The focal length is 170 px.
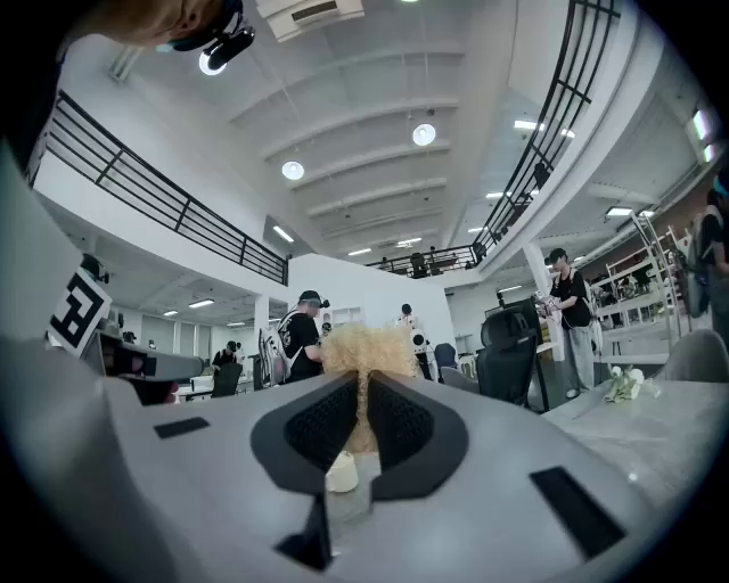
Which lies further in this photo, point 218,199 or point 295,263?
point 295,263

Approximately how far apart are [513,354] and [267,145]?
19.504 ft

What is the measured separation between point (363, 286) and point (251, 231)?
10.163ft

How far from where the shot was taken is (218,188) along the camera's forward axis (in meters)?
2.709

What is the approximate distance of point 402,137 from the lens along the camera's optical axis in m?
3.880

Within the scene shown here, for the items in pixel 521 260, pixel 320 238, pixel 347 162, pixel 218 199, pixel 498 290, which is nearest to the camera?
pixel 218 199

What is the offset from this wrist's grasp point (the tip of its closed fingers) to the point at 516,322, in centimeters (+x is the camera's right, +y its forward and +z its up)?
(73.4, 54.2, -12.4)

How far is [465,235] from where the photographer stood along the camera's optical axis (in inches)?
252.57

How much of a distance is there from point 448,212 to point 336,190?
13.941 ft

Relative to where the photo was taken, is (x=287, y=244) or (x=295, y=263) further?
(x=287, y=244)

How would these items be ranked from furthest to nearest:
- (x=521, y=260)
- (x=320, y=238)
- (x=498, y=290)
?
(x=320, y=238) → (x=498, y=290) → (x=521, y=260)

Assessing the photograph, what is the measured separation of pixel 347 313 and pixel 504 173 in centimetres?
644.5

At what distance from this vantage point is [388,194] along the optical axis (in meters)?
5.451

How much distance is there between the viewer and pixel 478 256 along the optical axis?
4.967 m

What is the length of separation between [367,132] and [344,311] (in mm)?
4743

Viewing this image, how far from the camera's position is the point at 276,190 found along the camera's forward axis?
4453 mm

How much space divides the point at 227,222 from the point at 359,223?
15.722ft

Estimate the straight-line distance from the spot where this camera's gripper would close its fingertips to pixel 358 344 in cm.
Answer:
1.5

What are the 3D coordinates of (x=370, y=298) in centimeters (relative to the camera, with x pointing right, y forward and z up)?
(14.4, 381.2, -29.3)

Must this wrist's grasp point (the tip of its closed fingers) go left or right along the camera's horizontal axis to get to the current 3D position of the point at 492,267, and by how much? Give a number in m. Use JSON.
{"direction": "right", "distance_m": 3.564}

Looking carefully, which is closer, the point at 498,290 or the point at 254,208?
the point at 254,208

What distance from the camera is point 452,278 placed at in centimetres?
488.6

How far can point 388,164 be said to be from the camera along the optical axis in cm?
466.2

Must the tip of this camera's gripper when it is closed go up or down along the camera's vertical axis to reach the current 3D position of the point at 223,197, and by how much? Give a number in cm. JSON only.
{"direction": "up", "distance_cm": 199.9}

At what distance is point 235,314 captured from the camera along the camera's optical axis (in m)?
4.937

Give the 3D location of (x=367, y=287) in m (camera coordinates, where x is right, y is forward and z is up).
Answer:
(0.069, 3.914, -0.039)

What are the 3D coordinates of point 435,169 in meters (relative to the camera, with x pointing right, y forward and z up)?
(2.392, 4.839, 3.919)
